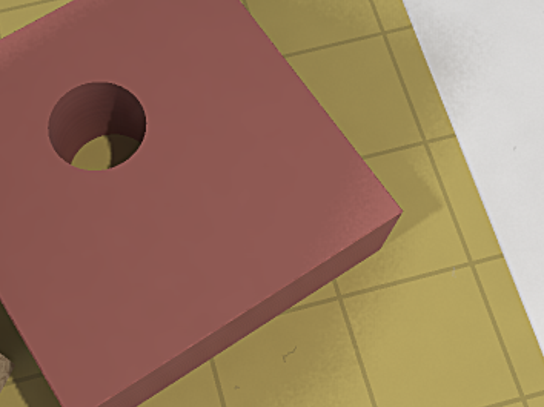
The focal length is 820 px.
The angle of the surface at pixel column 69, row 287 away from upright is 90 deg.
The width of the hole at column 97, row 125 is 0.030 meters.
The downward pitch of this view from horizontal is 69 deg.
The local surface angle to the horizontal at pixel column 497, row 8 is 0 deg.
